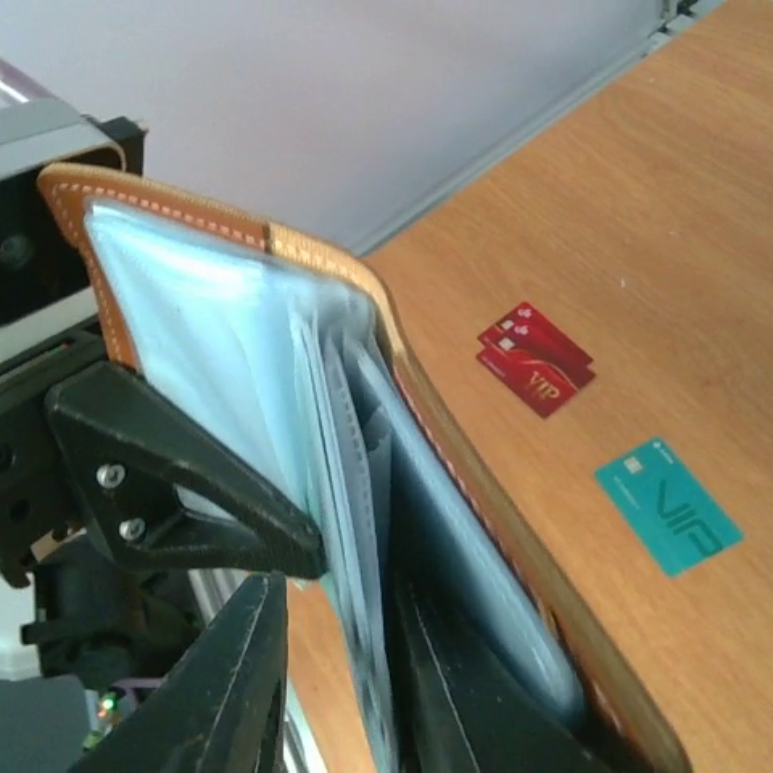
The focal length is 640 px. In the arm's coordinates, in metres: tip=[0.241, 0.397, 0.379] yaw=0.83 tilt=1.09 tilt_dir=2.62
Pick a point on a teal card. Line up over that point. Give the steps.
Teal card: pixel (672, 514)
Spot straight below the gripper: (579, 756)
Offset right in the picture ≈ 0.087 m
Offset up in the picture ≈ 0.138 m
Picture right, in the arm's axes = (cos(yaw), sin(yaw)) = (cos(0.83), sin(0.83)) = (0.675, 0.738)
Picture up, in the arm's axes = (-sin(yaw), cos(yaw)) = (-0.738, 0.675)
Move = offset right × picture right + offset up × picture up = 0.087 × (0.675, 0.738) + 0.138 × (-0.738, 0.675) = (-0.043, 0.157) m
Goal = tip + move = (0.241, 0.397) + (-0.043, 0.157) = (0.198, 0.554) m
Length of the move = √((-0.043)² + 0.157²) = 0.163 m
Lined up already (within 0.02 m)? 0.163 ≥ 0.02, so no
